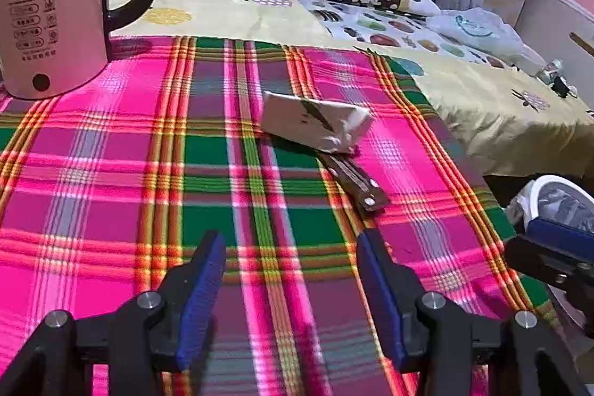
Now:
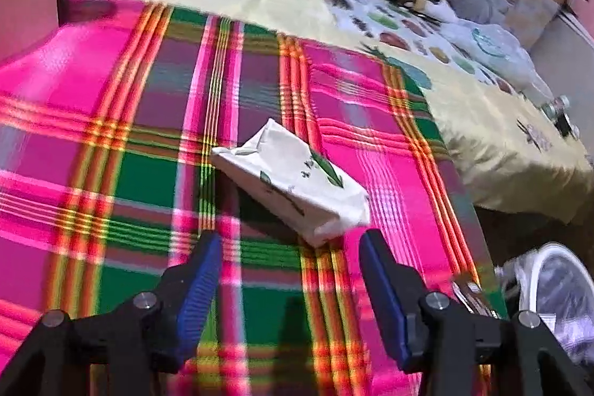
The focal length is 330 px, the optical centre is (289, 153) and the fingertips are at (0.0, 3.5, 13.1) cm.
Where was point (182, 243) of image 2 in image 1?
[239, 185]
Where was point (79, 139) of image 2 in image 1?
[149, 132]
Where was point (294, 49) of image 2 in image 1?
[296, 54]
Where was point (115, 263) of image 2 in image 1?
[192, 203]
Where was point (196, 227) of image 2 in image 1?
[247, 174]
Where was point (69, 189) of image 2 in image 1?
[149, 163]
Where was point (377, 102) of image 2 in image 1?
[370, 84]
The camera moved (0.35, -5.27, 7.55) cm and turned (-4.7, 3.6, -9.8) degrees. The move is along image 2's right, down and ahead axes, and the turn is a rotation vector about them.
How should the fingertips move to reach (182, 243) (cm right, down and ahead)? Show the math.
Same point in image 1: (239, 185)
Lens distortion: small
Corrected for the turn = (239, 185) rotated by (4.7, -3.6, 9.8) degrees = (215, 147)
Shift in y = 147 − 243 = -96 px
Pixels from centre = 147 − 153 = -6 px
Depth = (focal length × move down − pixels from centre × move ahead) / shift = (330 × (-5.27) − (-6) × 7.55) / (-96) = (-1739.1 − (-45.3)) / (-96) = -1693.8 / (-96) = 17.6 cm
Right of the camera ≈ -6.1 cm
Down from the camera ≈ 5.1 cm
From the fingertips = (right, down, depth) − fingertips = (-6.1, 5.1, 17.6) − (0.0, 3.5, 13.1) = (-6.1, 1.6, 4.5) cm
Between the fingers? no
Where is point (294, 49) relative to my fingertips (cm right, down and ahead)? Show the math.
Same point in image 1: (296, 54)
Lens distortion: small
Corrected for the turn = (296, 54) rotated by (4.7, -3.6, 9.8) degrees = (295, 25)
Shift in y = 25 − 49 = -24 px
Pixels from centre = 25 − 153 = -128 px
Depth = (focal length × move down − pixels from centre × move ahead) / shift = (330 × (-5.27) − (-128) × 7.55) / (-24) = (-1739.1 − (-966.4)) / (-24) = -772.7 / (-24) = 32.2 cm
Right of the camera ≈ 0.5 cm
Down from the camera ≈ -10.5 cm
From the fingertips = (right, down, depth) − fingertips = (0.5, -10.5, 32.2) − (0.0, 3.5, 13.1) = (0.5, -14.0, 19.1) cm
Between the fingers? no
